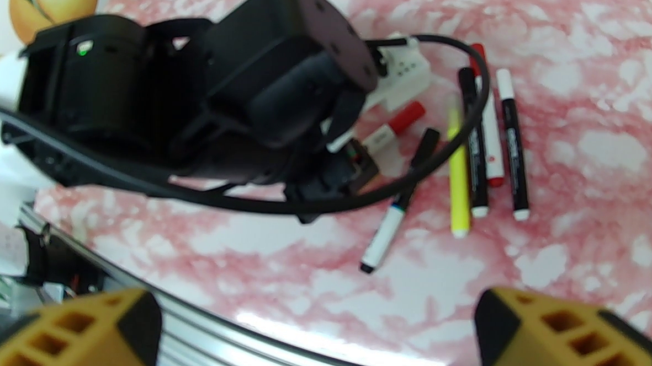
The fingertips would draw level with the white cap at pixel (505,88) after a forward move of 24.3 cm.
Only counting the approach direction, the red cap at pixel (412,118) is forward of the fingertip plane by 25.6 cm.
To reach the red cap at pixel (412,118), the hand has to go right.
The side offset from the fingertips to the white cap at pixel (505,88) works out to 17.5 cm right.
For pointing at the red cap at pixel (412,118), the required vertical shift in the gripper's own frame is down.
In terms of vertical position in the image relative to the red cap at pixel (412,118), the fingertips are further down.
